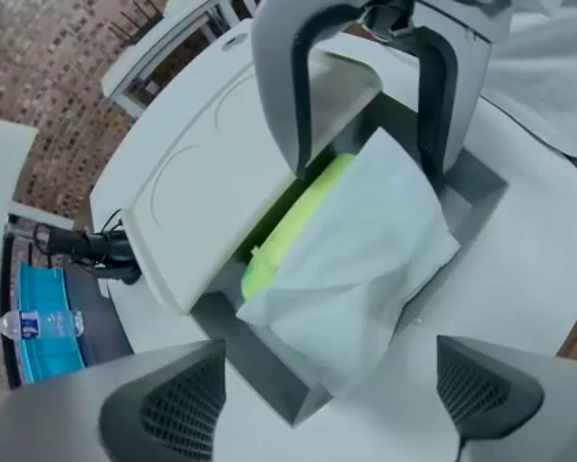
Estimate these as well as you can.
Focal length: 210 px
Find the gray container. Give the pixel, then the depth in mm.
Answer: x=259, y=370, 151 mm
